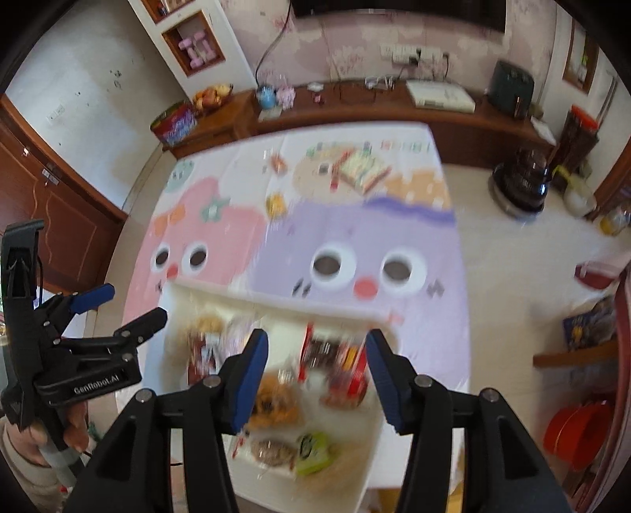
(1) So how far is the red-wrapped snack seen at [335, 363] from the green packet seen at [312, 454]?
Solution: About 11.4 cm apart.
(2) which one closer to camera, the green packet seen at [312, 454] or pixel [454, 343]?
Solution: The green packet seen at [312, 454] is closest.
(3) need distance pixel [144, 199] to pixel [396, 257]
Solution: My estimate is 220.8 cm.
